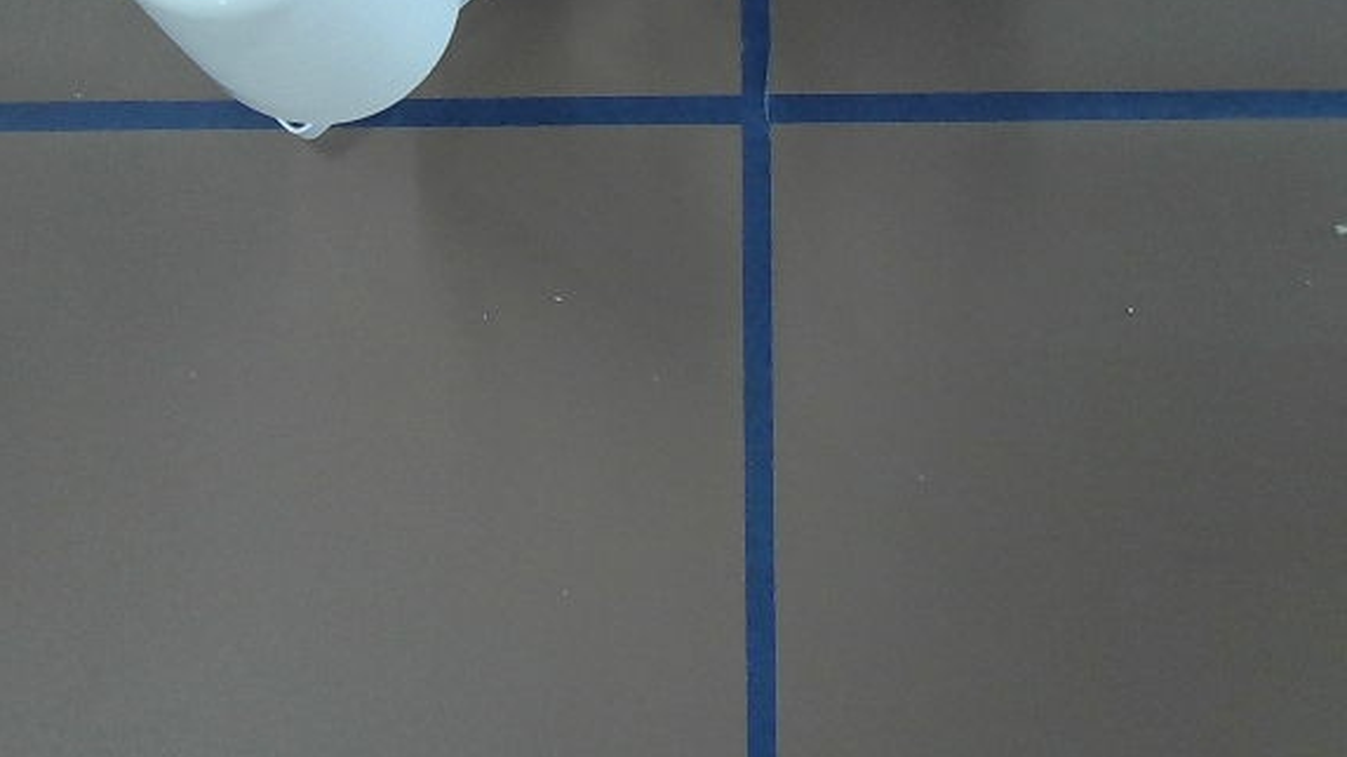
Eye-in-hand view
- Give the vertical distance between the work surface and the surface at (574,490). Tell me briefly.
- It's 0.000 m up.
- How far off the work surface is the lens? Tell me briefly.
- It's 0.369 m up.
